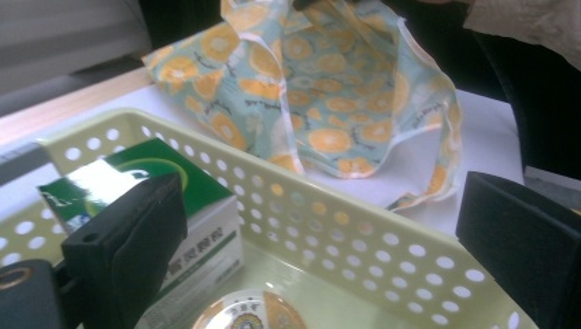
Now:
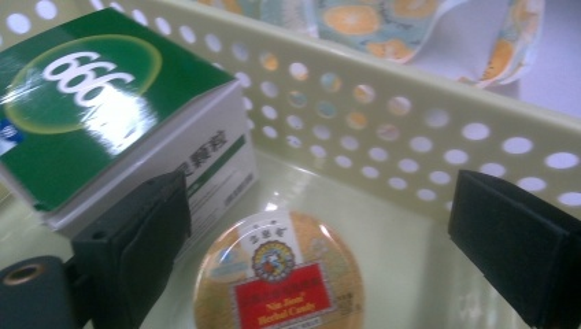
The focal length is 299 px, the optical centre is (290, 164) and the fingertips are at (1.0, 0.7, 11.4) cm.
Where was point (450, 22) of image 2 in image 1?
[403, 147]
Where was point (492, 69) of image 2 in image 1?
[433, 186]
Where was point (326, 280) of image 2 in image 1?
out of view
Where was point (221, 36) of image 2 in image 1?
[227, 161]
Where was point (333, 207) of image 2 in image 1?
[299, 290]
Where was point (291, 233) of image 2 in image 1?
[262, 308]
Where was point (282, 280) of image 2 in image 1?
out of view
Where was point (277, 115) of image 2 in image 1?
[262, 217]
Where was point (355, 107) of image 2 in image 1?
[314, 216]
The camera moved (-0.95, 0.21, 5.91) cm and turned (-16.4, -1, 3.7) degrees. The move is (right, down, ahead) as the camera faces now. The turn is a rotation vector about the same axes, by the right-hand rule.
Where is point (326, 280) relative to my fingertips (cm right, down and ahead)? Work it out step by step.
Match in image 1: out of view, so can't triangulate
Depth ≈ 12.3 cm
Right of the camera = (x − centre x) × depth / focal length = (326 − 290) × 12.3 / 299 = 1.5 cm
Down from the camera = (y − centre y) × depth / focal length = (280 − 164) × 12.3 / 299 = 4.8 cm
Offset = (right, down, depth) − fingertips = (1.5, 4.8, 12.3) − (1.0, 0.7, 11.4) = (0.5, 4.1, 0.9) cm
If I closed now, would that point be between the fingertips? no
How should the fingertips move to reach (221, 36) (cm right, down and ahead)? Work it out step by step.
Match in image 1: (227, 161)
Lens distortion: small
Corrected for the turn = (227, 161) rotated by (16.4, 1, -3.7) degrees = (227, 77)
Parallax in y = 77 − 36 = 41 px
Pixels from centre = 77 − 164 = -87 px
Depth = (focal length × move down − pixels from centre × move ahead) / parallax = (299 × 0.21 − (-87) × 5.91) / 41 = (62.79 − (-514.17)) / 41 = 576.96 / 41 = 14.1 cm
Right of the camera = (x − centre x) × depth / focal length = (221 − 290) × 14.1 / 299 = -3.3 cm
Down from the camera = (y − centre y) × depth / focal length = (36 − 164) × 14.1 / 299 = -6.0 cm
Offset = (right, down, depth) − fingertips = (-3.3, -6.0, 14.1) − (1.0, 0.7, 11.4) = (-4.3, -6.7, 2.7) cm
If I closed now, would that point be between the fingertips? no
